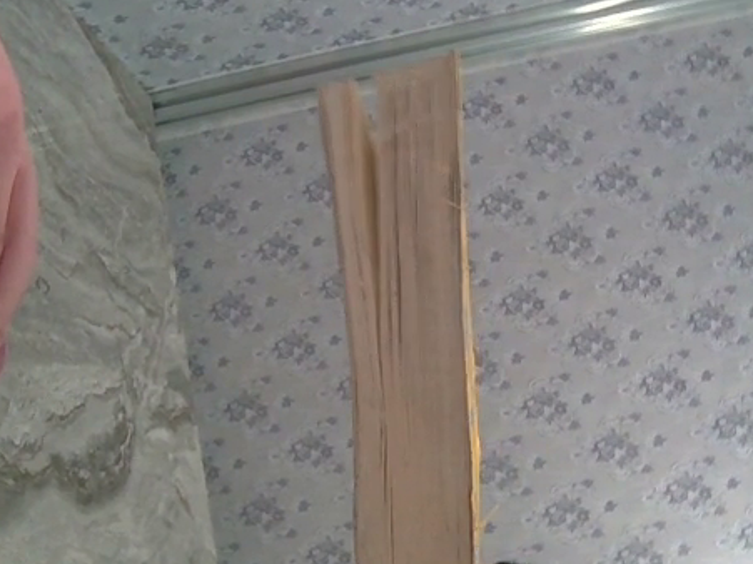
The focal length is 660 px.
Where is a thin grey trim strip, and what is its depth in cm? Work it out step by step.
Position in the image: (530, 34)
Endpoints: (537, 7), (545, 47)
Size in the image = sqrt((545 - 537)^2 + (47 - 7)^2) = 41 px
Actual size ≈ 4.4 cm
Distance = focal length * actual size / size in the image = 660 * 4.4 / 41 = 70.8 cm
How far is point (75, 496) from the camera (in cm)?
43.6
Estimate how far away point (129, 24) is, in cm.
63.0
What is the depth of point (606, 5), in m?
0.729
